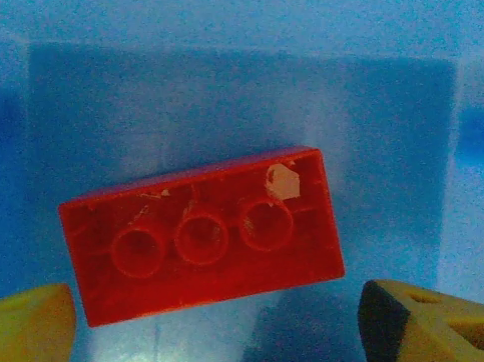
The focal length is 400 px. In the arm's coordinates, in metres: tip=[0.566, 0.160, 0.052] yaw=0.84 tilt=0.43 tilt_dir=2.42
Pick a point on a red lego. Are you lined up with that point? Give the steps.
Red lego: at (233, 229)
Going straight down, the gripper lands at: (217, 297)
Offset right in the image ≈ 0.005 m
Offset up in the image ≈ 0.017 m
Image right, in the arm's axes = (cos(yaw), sin(yaw)) = (cos(0.84), sin(0.84)) = (0.667, 0.745)
Image up, in the arm's axes = (-sin(yaw), cos(yaw)) = (-0.745, 0.667)
Move = offset right × image right + offset up × image up = 0.005 × (0.667, 0.745) + 0.017 × (-0.745, 0.667) = (-0.009, 0.015) m
New position = tip + move = (0.566, 0.160) + (-0.009, 0.015) = (0.557, 0.175) m
Distance to move = √((-0.009)² + 0.015²) = 0.017 m
Lined up (within 0.02 m)? 0.017 < 0.02, so yes
